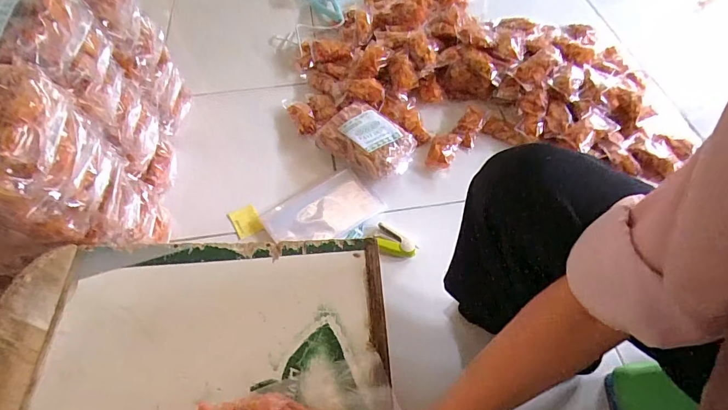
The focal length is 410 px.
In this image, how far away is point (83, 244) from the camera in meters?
0.541

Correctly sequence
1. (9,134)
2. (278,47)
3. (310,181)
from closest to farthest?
1. (9,134)
2. (310,181)
3. (278,47)

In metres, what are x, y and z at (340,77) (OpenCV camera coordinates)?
(-0.057, -0.304, 0.969)

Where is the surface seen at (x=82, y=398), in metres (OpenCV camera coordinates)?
(-0.306, 0.210, 0.444)

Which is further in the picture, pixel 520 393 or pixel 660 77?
pixel 660 77

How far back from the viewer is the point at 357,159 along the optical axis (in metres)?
0.814

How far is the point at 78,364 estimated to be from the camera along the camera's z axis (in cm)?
46.5

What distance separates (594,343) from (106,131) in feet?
2.286

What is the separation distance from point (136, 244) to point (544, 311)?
60.9cm

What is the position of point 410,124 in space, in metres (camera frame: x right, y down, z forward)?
(0.101, -0.176, 0.887)

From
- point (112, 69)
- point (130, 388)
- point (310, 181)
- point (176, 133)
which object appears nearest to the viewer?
point (130, 388)

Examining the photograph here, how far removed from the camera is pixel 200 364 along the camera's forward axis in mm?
474

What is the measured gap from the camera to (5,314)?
42.7 cm

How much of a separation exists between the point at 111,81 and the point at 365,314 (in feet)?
1.733

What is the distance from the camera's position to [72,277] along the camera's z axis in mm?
516

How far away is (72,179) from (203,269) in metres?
0.189

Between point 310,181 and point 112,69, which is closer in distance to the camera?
point 112,69

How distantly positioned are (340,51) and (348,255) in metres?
0.649

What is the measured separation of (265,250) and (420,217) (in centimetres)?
33.4

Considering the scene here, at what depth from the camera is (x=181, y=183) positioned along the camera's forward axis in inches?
39.74

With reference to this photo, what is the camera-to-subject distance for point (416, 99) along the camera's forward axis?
3.015 ft

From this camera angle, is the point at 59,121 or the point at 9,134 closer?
the point at 9,134

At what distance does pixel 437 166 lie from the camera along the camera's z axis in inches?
33.10
